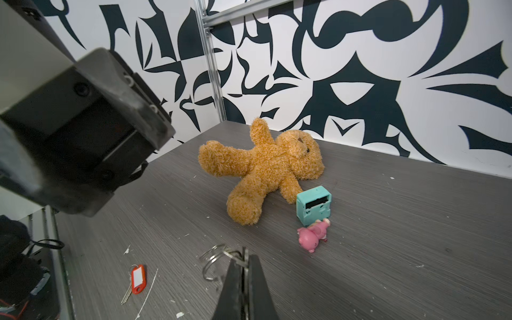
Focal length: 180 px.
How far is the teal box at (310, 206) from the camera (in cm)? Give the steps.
Actual size ≈ 7.2 cm
Edge pixels: (296, 212), (331, 198)
Apparent size = √((331 − 296)² + (212 − 198)²) = 38 px
Distance from the camera = focal length × actual size / apparent size = 180 × 7.2 / 38 = 34.1 cm
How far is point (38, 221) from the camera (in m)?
0.509
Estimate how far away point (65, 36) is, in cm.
51.2
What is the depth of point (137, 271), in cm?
33.6
